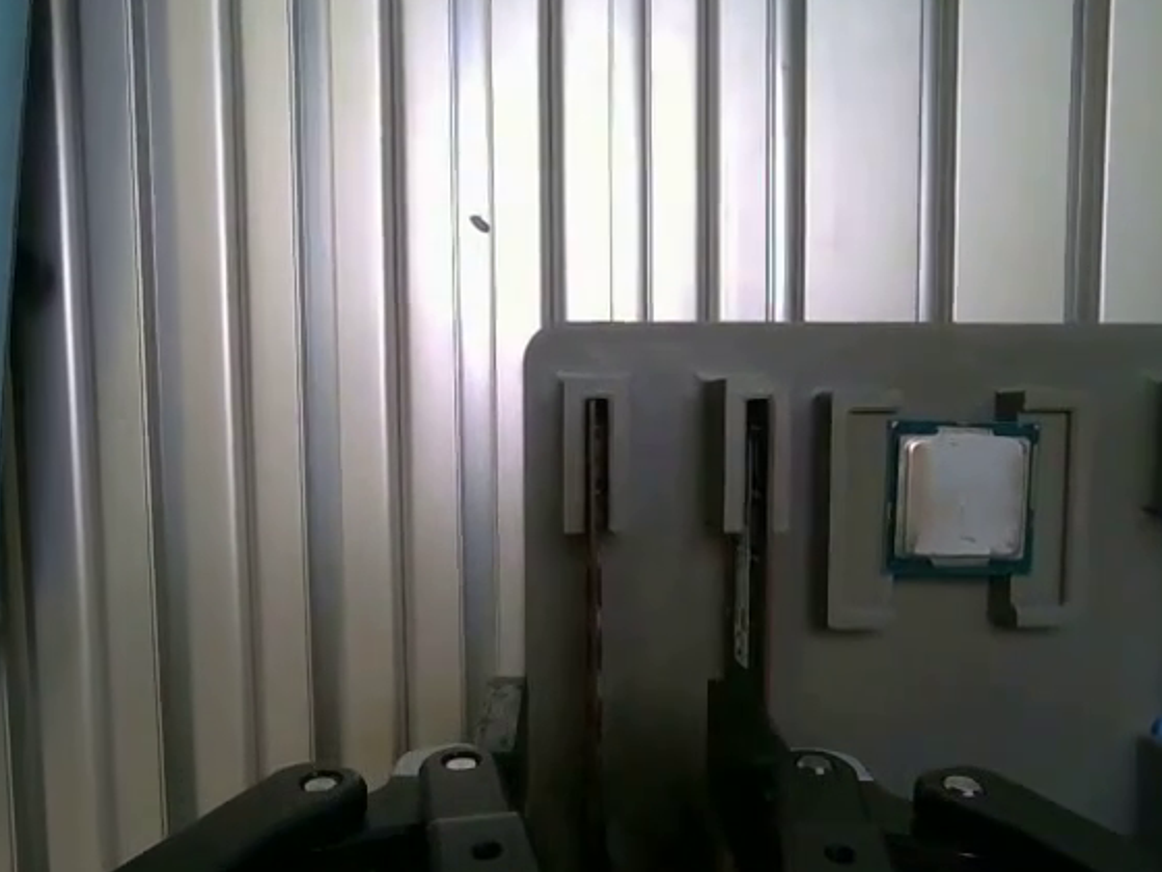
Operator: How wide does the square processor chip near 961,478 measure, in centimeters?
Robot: 3 centimeters
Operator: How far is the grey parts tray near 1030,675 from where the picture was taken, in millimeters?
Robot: 211 millimeters
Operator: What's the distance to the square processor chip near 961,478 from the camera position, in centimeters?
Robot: 19 centimeters
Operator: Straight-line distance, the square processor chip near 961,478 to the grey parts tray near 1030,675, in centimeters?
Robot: 6 centimeters
